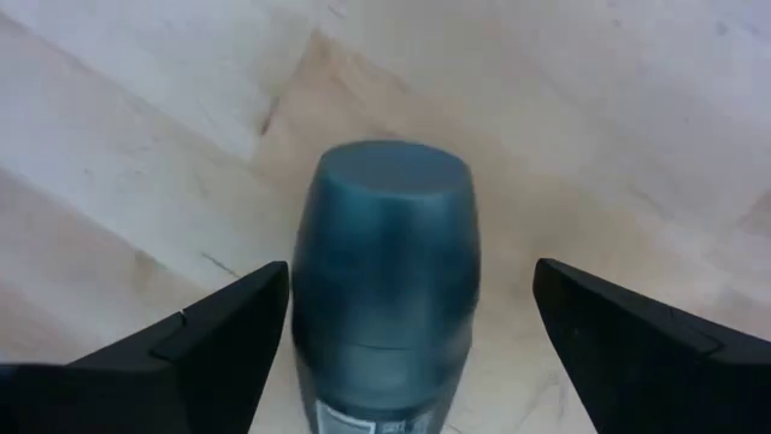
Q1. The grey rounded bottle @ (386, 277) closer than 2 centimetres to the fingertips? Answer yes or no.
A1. no

